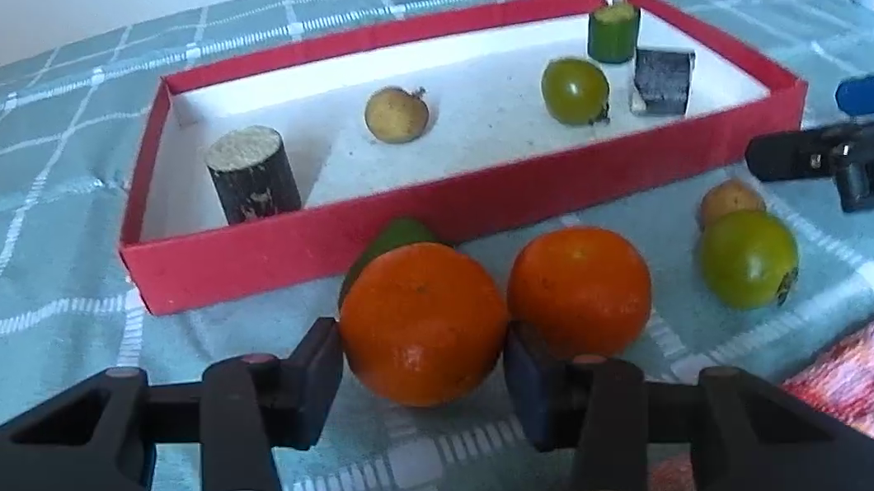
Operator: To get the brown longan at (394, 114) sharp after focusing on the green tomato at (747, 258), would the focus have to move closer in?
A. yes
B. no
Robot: B
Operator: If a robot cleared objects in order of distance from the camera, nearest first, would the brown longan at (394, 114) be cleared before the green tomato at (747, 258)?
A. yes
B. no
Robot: B
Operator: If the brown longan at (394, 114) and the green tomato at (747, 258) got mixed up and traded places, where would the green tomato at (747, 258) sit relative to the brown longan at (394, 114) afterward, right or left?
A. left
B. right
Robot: A
